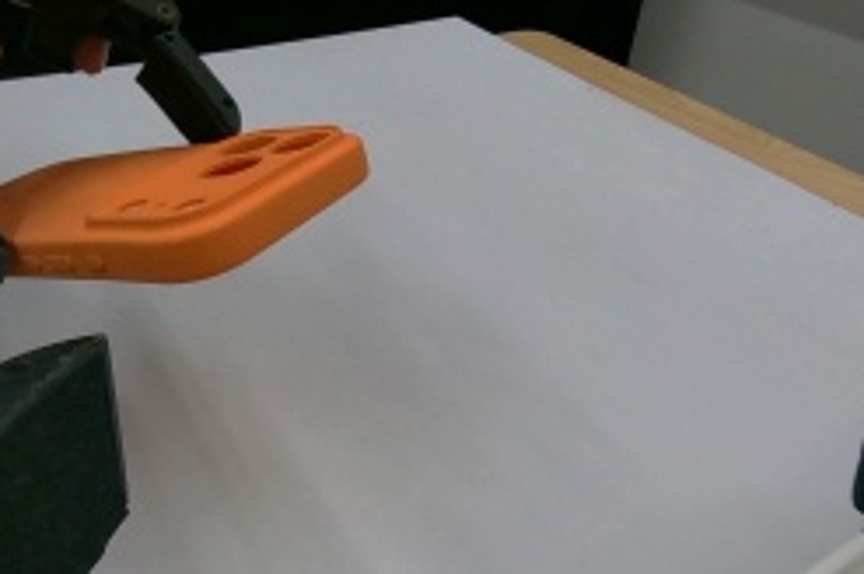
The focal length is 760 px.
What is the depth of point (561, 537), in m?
0.25
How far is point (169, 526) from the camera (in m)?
0.25
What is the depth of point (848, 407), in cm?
30.6
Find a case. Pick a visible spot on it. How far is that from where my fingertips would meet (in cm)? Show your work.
Where the fingertips would meet: at (478, 355), depth ≈ 11.2 cm
Case: at (152, 215), depth ≈ 17.1 cm
Forward = object depth - fingertip depth = 17.1 - 11.2 = 5.9 cm
Right of the fingertips ≈ -6.9 cm
Down from the fingertips ≈ -2.8 cm
Total distance = √(forward² + right² + down²) = √(5.9² + (-6.9)² + (-2.8)²) = 9.5 cm
